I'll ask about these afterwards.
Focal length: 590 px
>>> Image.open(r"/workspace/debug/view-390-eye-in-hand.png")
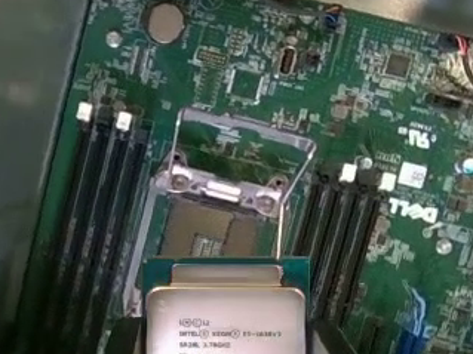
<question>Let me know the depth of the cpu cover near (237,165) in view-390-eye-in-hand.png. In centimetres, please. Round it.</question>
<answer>31 cm</answer>
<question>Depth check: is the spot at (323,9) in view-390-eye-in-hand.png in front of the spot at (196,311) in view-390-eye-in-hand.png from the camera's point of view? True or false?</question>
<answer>false</answer>
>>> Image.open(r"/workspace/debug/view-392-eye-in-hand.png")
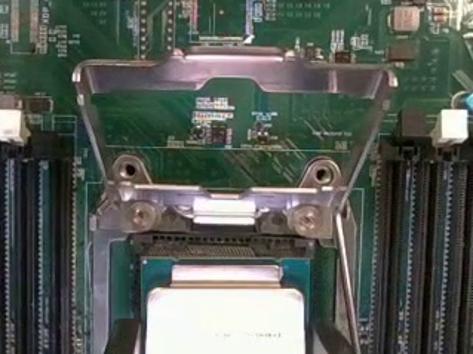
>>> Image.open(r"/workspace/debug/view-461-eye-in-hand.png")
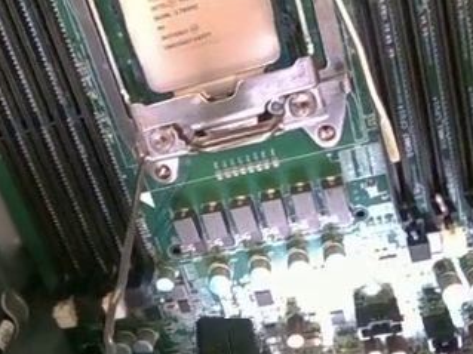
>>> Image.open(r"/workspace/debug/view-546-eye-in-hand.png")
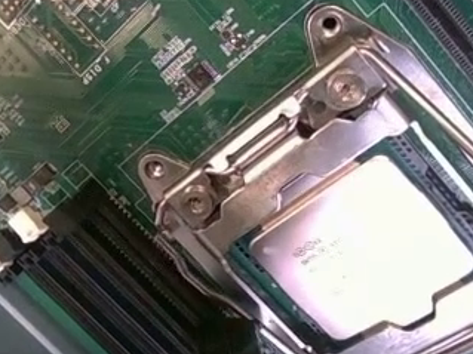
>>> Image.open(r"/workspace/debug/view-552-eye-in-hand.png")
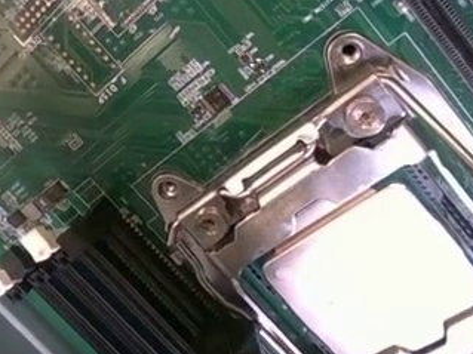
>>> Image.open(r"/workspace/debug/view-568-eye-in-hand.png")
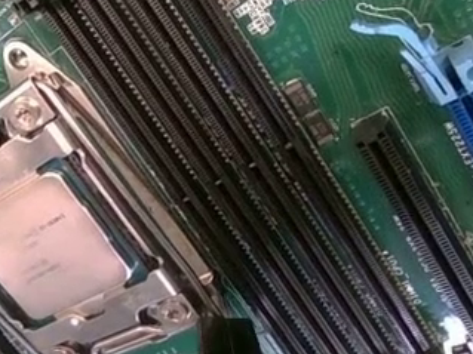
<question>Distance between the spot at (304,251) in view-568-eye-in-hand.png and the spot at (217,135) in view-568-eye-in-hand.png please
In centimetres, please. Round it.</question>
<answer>4 cm</answer>
